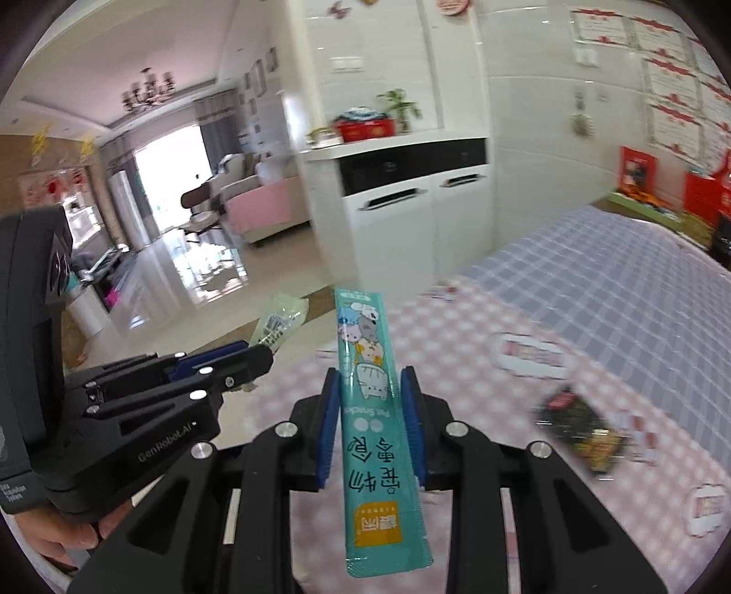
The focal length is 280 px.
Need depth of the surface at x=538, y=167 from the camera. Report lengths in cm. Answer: about 104.5 cm
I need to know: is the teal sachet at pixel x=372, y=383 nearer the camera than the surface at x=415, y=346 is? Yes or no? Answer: yes
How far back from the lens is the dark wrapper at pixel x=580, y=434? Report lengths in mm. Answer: about 162 mm
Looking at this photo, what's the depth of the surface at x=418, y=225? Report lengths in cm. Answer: about 119.3 cm
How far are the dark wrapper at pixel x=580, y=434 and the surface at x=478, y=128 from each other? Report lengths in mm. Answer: about 1525 mm
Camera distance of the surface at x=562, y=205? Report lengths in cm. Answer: about 102.8 cm
